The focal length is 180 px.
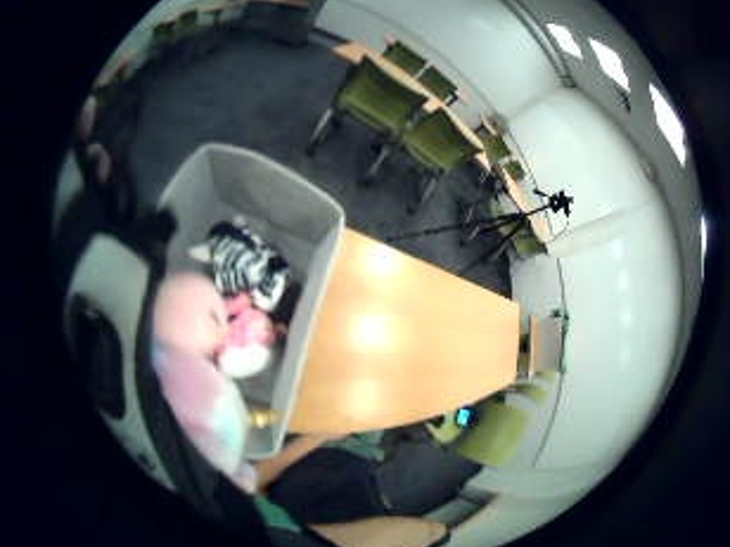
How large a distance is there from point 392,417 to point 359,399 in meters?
0.118

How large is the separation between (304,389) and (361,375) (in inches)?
4.79

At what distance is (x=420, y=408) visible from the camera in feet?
1.319

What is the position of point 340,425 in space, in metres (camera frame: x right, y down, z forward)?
(-0.056, 0.329, 0.313)

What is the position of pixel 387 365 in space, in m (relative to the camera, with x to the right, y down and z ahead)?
(0.050, 0.213, 0.383)

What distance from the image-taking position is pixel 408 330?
1.420 feet

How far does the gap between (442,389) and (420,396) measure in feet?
0.277

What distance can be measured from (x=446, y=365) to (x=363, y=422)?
28.2cm

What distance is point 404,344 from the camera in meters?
0.416

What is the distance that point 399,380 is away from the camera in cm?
38.9

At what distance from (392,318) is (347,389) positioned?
0.626 feet

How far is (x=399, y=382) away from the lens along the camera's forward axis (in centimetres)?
38.7

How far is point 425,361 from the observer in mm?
432

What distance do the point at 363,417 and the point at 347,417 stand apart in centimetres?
4.1

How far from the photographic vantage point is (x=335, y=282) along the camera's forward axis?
39.1 centimetres

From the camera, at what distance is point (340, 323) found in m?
0.373

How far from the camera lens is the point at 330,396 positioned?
1.050 ft

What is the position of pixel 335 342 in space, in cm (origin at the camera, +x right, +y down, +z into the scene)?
(-6.1, 14.2, 35.5)

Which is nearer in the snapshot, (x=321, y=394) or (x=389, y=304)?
(x=321, y=394)
